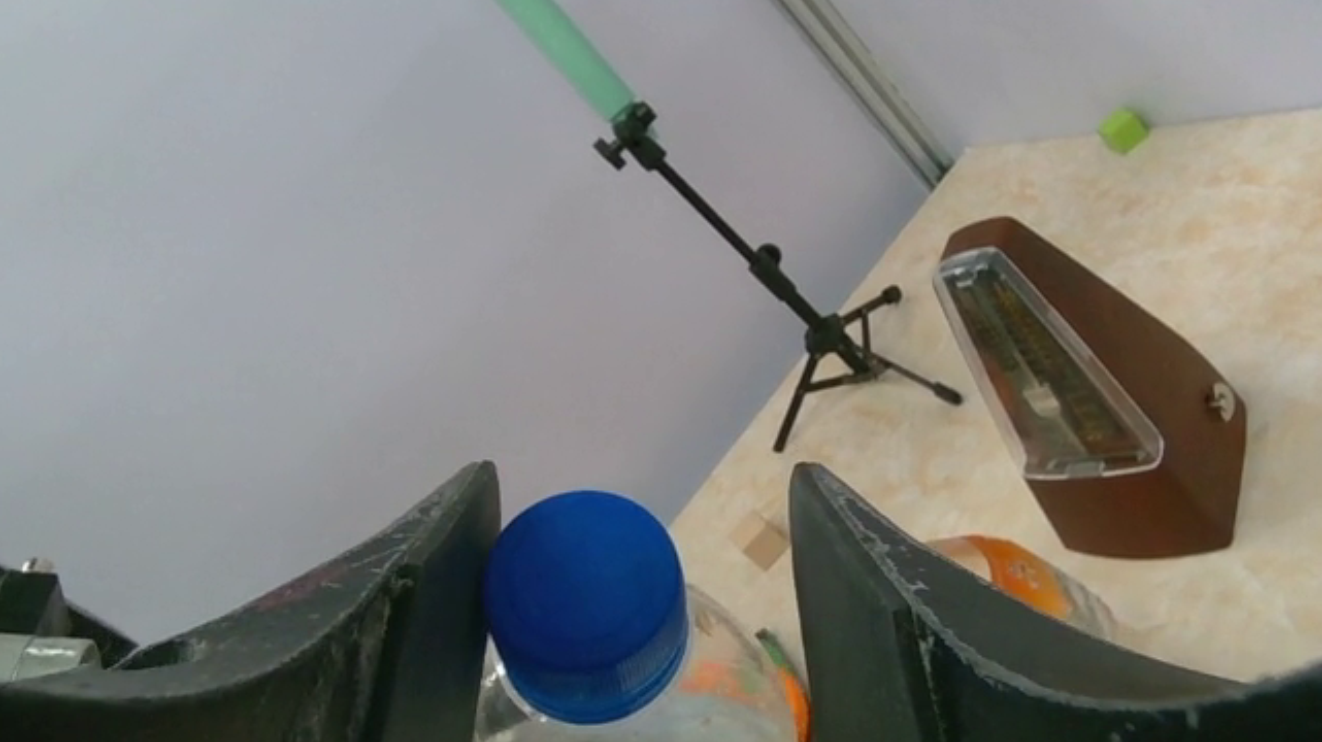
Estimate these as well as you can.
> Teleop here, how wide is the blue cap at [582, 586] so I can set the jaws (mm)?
28
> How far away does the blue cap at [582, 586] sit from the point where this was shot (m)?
0.127
